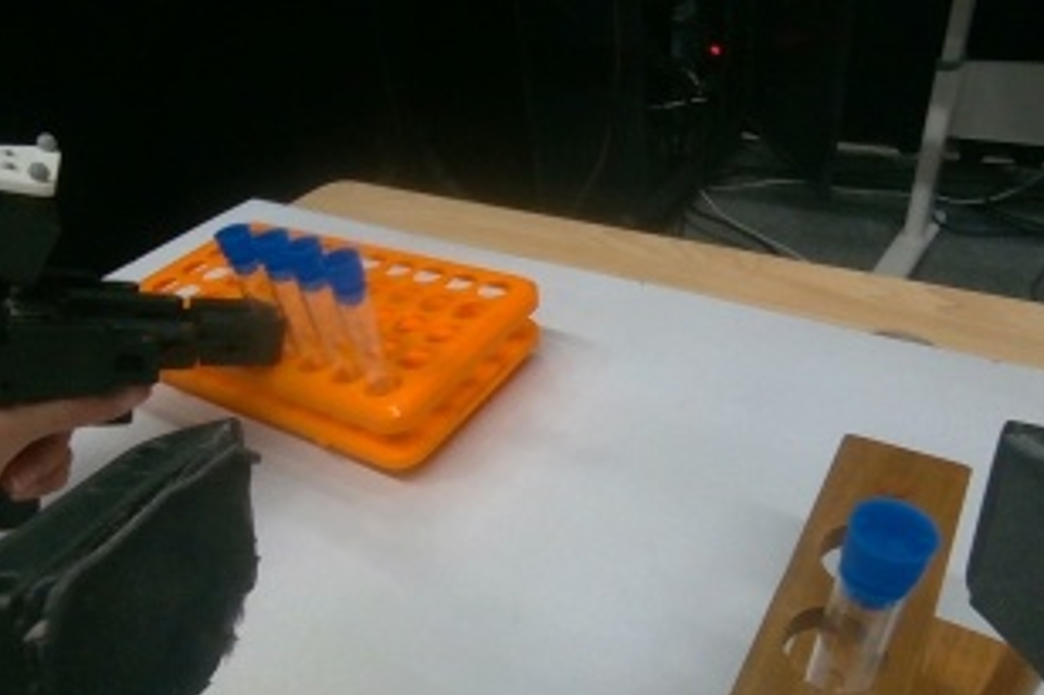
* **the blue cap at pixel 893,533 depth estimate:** 14.3 cm
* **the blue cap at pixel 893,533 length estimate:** 2.2 cm
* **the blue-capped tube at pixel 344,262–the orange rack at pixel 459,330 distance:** 8.4 cm
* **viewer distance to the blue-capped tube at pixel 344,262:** 29.6 cm
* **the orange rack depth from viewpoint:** 36.8 cm
